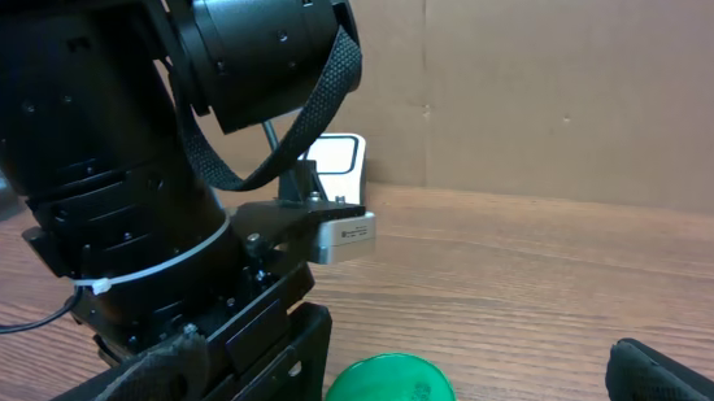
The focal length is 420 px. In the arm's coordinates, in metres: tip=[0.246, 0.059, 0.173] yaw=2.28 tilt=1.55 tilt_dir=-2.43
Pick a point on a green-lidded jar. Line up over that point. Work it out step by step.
Green-lidded jar: pixel (390, 399)
Where the gripper would land: below the picture
Offset right in the picture ~ -0.011 m
Offset up in the picture ~ 0.074 m
Picture right, in the arm's axes = (cos(yaw), sin(yaw)) = (cos(2.28), sin(2.28)) = (-0.651, 0.759)
Picture up, in the arm's axes = (-sin(yaw), cos(yaw)) = (-0.759, -0.651)
Move = offset right * picture right + offset up * picture up = -0.011 * (-0.651, 0.759) + 0.074 * (-0.759, -0.651) = (-0.049, -0.057) m
New position = tip + move = (0.246, 0.059) + (-0.049, -0.057) = (0.197, 0.002) m
Distance to move = sqrt((-0.049)**2 + (-0.057)**2) = 0.075 m
Lined up before moving (within 0.02 m)? 0.075 >= 0.02, so no
